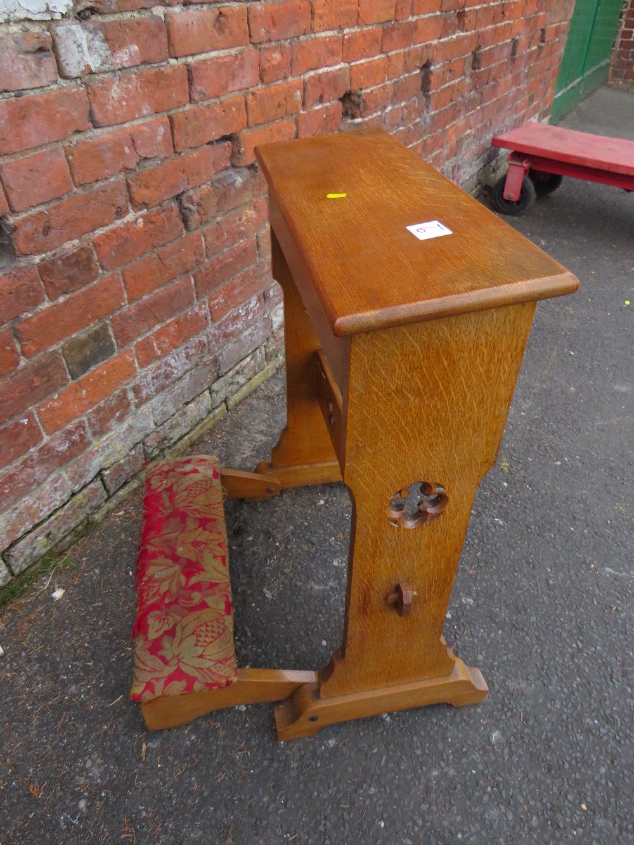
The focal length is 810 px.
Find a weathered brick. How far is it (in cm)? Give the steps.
Location: (70, 219)
Edge pixels: (12, 243), (127, 193)
Apparent span = √((127 − 12)² + (243 − 193)²) = 125 px
True span ≈ 20.4 cm
Depth = focal length × true span ÷ apparent span = 810 × 20.4 ÷ 125 = 132.2 cm
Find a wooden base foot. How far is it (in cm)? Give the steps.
Location: (375, 702)
Edge pixels: (276, 720), (485, 683)
Apparent span = √((485 − 276)² + (720 − 683)²) = 212 px
True span ≈ 33.9 cm
Depth = focal length × true span ÷ apparent span = 810 × 33.9 ÷ 212 = 129.5 cm
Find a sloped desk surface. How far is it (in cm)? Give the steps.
Location: (383, 243)
Edge pixels: (258, 160), (570, 291)
Apparent span = √((570 − 258)² + (291 − 160)²) = 338 px
True span ≈ 42.2 cm
Depth = focal length × true span ÷ apparent span = 810 × 42.2 ÷ 338 = 101.1 cm
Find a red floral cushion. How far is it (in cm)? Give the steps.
Location: (182, 584)
Edge pixels: (179, 694), (187, 457)
Apparent span = √((187 − 179)² + (694 − 457)²) = 237 px
True span ≈ 38.6 cm
Depth = focal length × true span ÷ apparent span = 810 × 38.6 ÷ 237 = 131.9 cm
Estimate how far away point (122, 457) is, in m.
1.639
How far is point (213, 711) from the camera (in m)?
1.320
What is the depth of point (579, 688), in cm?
136.9
